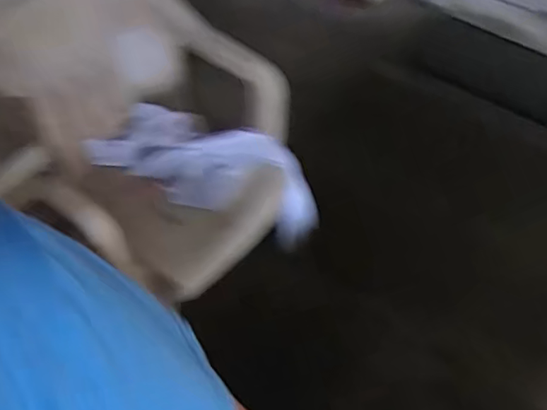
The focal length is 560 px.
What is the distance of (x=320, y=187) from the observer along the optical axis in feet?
7.756

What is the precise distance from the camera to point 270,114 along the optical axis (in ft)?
4.295

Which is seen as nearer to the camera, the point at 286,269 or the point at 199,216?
the point at 199,216

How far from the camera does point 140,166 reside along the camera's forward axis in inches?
49.99

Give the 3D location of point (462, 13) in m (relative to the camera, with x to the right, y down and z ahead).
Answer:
(0.797, -0.806, 2.345)

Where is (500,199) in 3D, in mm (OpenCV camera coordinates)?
(954, -22, 2335)

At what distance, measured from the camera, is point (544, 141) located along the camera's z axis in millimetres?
2176

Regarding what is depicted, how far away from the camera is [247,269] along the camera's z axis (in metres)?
2.229

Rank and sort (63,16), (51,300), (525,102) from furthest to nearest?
(525,102)
(63,16)
(51,300)

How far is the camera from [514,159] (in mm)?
2259

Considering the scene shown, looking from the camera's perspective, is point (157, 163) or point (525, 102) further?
point (525, 102)

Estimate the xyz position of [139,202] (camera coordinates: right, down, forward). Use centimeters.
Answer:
(-29.9, -0.6, 124.2)

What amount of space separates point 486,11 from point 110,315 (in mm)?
2479

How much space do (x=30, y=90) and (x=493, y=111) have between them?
1.758m

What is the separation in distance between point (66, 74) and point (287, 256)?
1399 millimetres

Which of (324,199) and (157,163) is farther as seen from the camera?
(324,199)

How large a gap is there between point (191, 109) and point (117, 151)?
20.1 centimetres

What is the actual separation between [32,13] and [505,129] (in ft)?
5.828

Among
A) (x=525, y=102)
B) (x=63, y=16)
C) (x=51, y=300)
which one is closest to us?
(x=51, y=300)

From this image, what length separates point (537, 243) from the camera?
2265 mm

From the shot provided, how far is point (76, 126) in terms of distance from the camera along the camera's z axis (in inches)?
45.54

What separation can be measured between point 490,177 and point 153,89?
156.8cm

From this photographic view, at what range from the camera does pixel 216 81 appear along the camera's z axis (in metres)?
1.252
